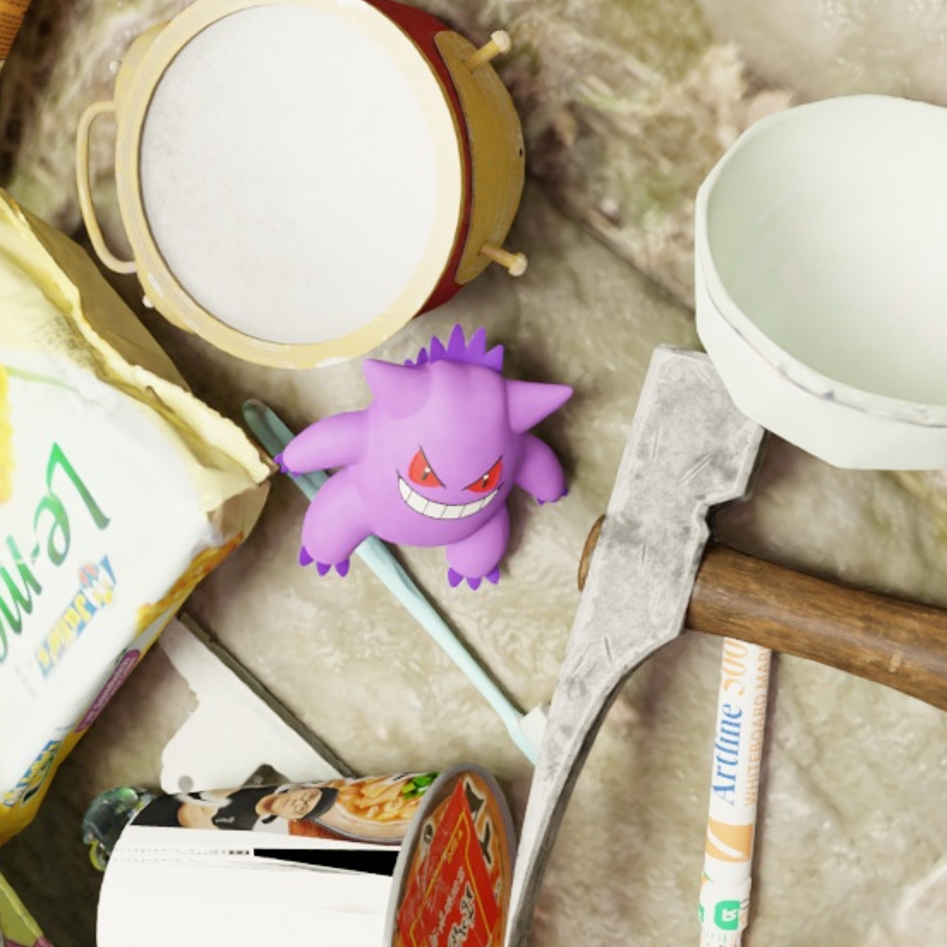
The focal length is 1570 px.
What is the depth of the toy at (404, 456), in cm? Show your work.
Endpoints: (274, 460), (559, 462)
Physical size ≈ 9.7 cm
Apparent size = sqrt((559 - 274)^2 + (462 - 460)^2) = 285 px
Depth = focal length * physical size / apparent size = 1570 * 9.7 / 285 = 53.4 cm
